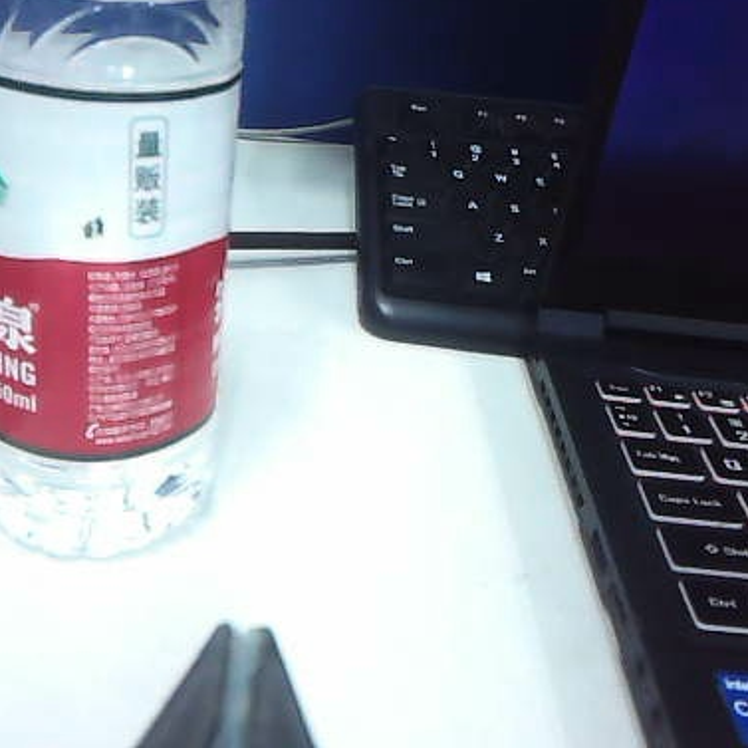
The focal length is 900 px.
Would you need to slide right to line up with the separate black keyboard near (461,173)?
Yes

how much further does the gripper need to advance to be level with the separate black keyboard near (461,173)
The forward distance from the fingertips along the approach axis to the separate black keyboard near (461,173) is 0.310 m.

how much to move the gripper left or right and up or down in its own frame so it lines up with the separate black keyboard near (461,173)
The in-plane displacement from the gripper axis to the separate black keyboard near (461,173) amounts to 0.065 m right and 0.076 m down.

